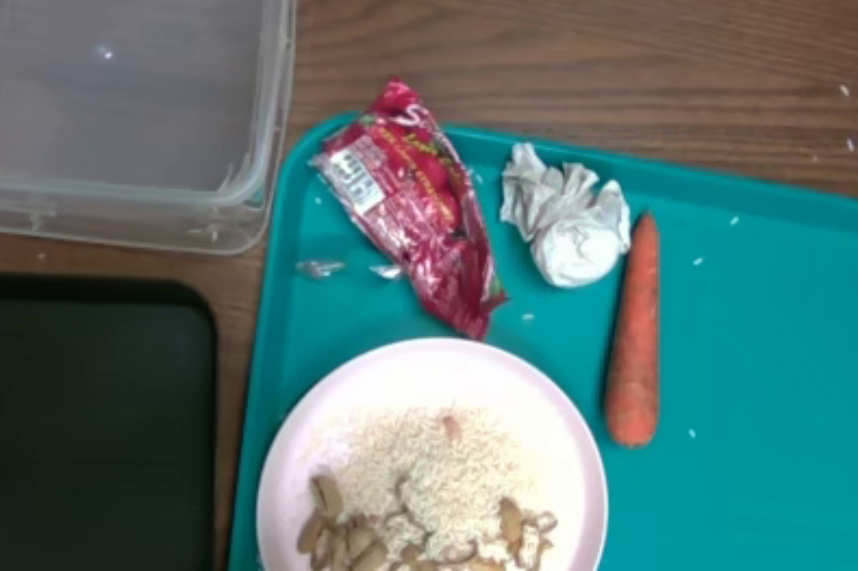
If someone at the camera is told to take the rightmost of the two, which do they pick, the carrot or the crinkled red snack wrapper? the carrot
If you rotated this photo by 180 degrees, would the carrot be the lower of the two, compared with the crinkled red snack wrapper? no
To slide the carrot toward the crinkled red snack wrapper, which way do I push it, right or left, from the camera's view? left
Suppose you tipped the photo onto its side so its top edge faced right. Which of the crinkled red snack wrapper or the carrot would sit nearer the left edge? the carrot
